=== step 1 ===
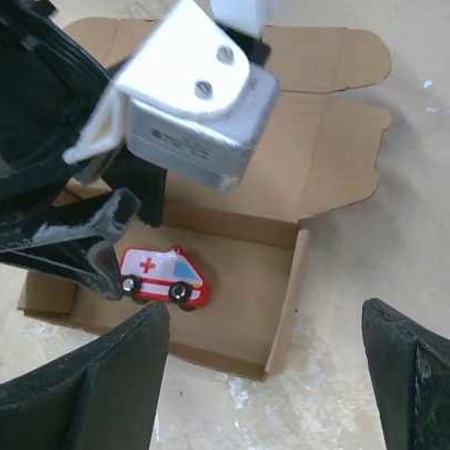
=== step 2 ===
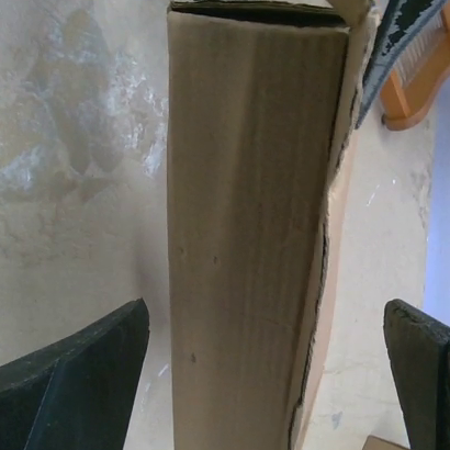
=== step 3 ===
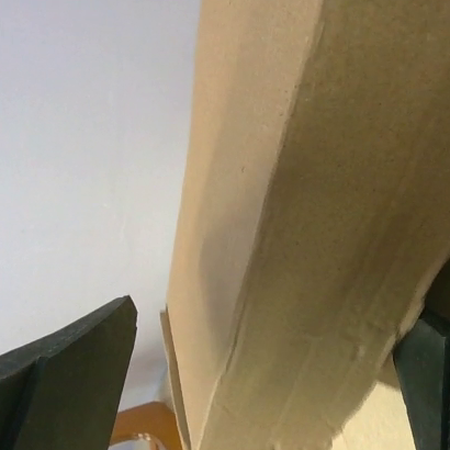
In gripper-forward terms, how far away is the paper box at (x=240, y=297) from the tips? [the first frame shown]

It's 3.8 inches.

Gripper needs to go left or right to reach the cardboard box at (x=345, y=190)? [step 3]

Right, that's it.

